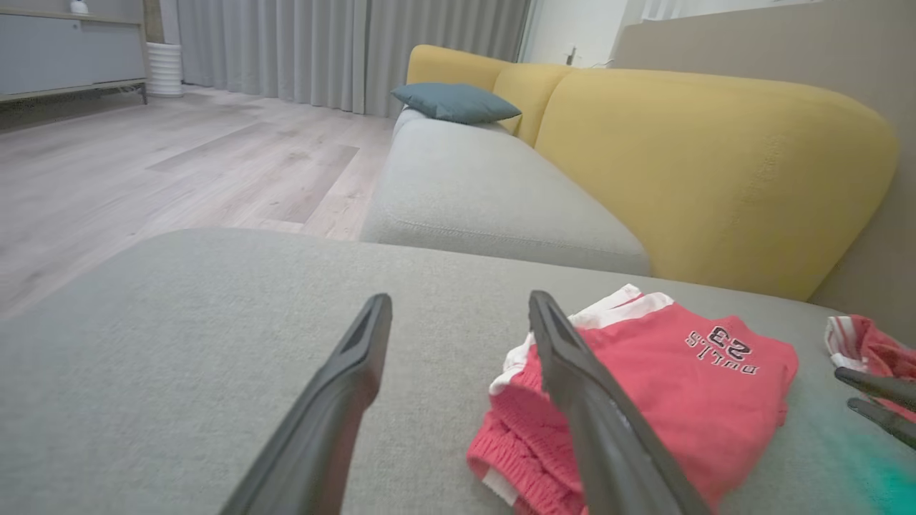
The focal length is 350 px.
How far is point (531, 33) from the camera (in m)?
2.916
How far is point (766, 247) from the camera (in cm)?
59.8
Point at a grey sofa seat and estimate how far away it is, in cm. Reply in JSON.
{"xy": [472, 197], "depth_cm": 67.0}
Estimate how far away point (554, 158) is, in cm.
132.4
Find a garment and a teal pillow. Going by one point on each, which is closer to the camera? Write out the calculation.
Garment: at (704, 374), depth ≈ 26.4 cm
Teal pillow: at (453, 102), depth ≈ 156.1 cm
Compare the depths: 26.4 < 156.1
Answer: garment
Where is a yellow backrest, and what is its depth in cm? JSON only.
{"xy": [736, 165], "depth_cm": 57.5}
